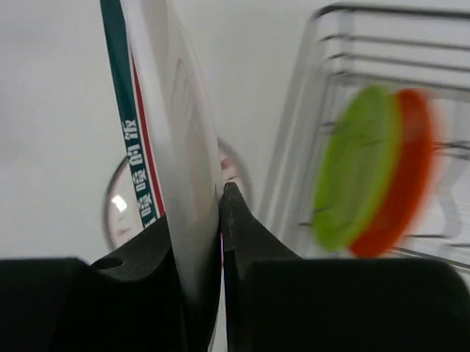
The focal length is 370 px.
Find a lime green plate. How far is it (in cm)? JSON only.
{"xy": [359, 161], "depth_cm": 29.3}
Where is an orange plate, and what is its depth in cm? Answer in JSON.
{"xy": [397, 212], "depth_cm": 25.7}
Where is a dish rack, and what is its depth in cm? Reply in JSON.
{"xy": [462, 56], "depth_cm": 40.0}
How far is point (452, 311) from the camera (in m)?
0.03
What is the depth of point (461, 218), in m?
0.35
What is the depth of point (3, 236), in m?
0.49
